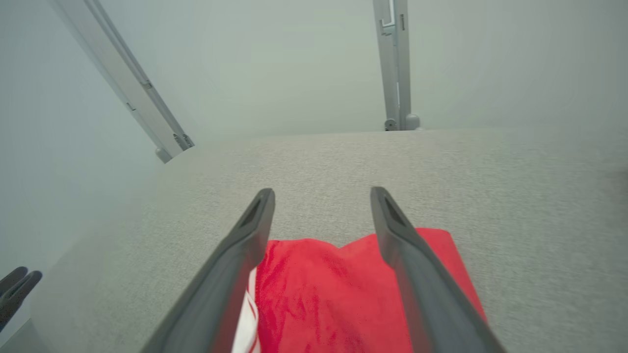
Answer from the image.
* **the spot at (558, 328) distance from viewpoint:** 0.17 m.
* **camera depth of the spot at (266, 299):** 0.23 m.
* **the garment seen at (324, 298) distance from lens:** 0.22 m.
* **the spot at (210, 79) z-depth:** 0.73 m.
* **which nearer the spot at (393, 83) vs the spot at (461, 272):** The spot at (461, 272).
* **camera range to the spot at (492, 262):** 0.21 m.
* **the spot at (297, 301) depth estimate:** 0.22 m.
